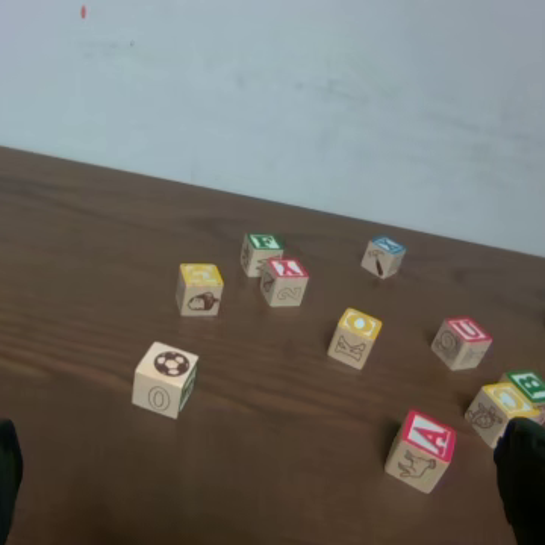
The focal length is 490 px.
lateral move to align with the J-marked block at (358,332) ... right by 7.7 centimeters
lateral move to align with the wooden cube at (421,453) ... right by 9.7 centimeters
Image vertical correction to aim the fingers at the wooden cube at (421,453) ... down
the wooden cube at (421,453) camera depth ... 28.3 centimeters
camera range to the J-marked block at (358,332) ... 36.8 centimeters
